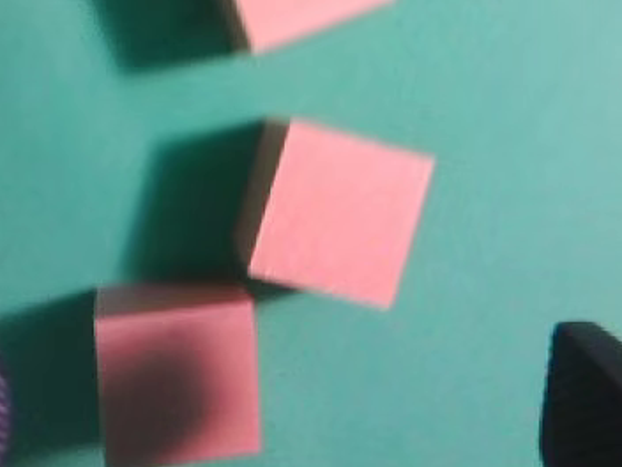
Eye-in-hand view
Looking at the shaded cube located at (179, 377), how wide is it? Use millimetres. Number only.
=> 33
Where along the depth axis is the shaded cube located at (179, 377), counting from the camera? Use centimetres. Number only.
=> 17.6
